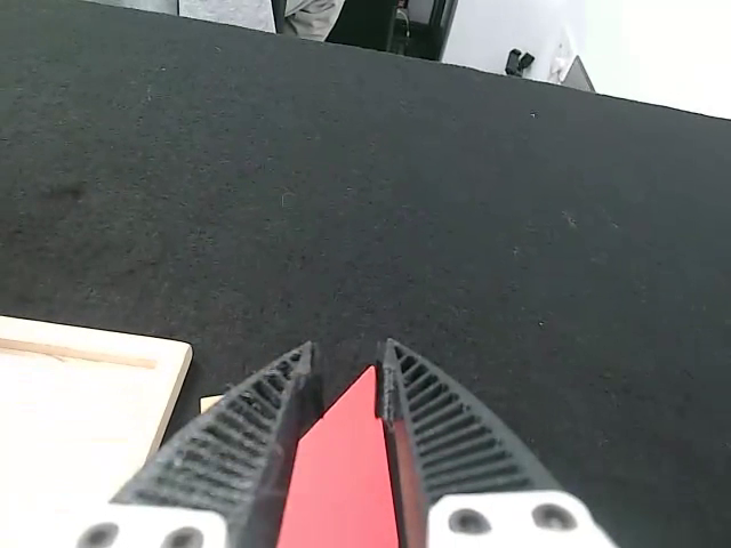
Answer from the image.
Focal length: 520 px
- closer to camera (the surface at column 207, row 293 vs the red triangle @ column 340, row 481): the red triangle @ column 340, row 481
